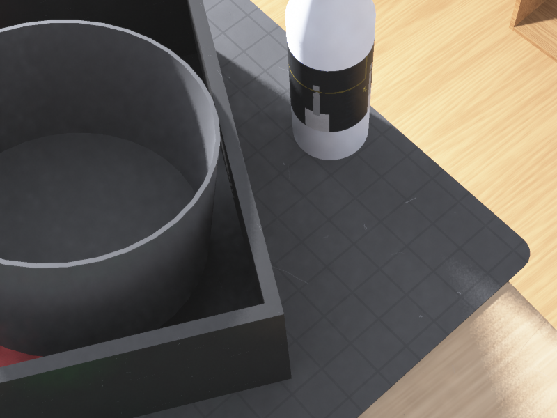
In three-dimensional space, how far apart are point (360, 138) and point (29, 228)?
0.255 m

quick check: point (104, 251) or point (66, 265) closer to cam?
point (66, 265)

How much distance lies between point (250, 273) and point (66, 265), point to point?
0.188 m

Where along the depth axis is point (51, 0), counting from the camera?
0.685 m

